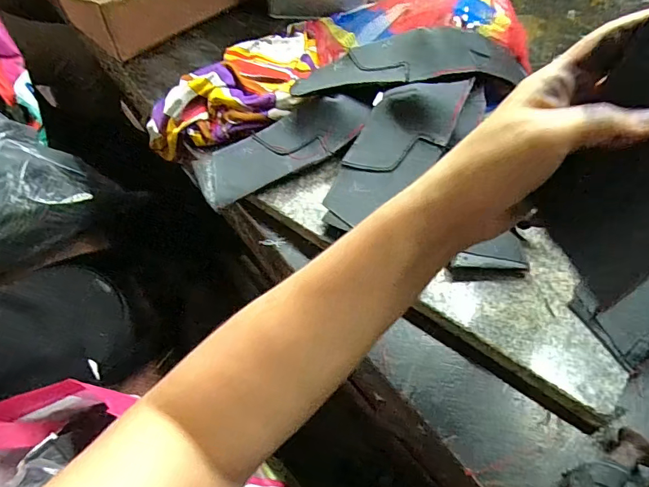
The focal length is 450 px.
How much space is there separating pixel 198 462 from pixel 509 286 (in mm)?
284

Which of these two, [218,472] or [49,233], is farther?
[49,233]

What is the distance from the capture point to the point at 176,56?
24.85 inches

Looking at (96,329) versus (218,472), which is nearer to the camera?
(218,472)

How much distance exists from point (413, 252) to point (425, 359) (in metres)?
0.155

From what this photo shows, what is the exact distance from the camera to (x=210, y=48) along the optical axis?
2.132ft

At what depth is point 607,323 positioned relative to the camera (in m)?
0.361

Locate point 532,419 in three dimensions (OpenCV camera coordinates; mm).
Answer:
(160, 136, 346)

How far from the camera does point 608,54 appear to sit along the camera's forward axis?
0.224 m

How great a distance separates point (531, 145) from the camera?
0.217 meters

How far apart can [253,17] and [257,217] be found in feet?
1.257

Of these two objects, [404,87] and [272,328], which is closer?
[272,328]

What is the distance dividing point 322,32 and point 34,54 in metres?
0.886

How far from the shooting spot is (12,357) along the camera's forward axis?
18.80 inches

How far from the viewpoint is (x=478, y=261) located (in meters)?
0.392

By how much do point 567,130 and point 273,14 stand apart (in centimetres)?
58.1

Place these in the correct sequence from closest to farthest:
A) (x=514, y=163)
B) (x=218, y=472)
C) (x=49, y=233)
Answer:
(x=514, y=163) < (x=218, y=472) < (x=49, y=233)

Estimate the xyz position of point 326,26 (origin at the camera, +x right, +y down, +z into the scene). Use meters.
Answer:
(0.003, -0.310, 0.639)

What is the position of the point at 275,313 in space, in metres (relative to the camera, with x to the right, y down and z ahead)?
(-0.029, 0.041, 0.263)

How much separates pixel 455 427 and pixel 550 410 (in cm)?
7.6

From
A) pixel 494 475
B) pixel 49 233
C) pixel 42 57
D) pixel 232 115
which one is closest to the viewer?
pixel 494 475

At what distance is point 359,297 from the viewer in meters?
0.264

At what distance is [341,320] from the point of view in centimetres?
26.5
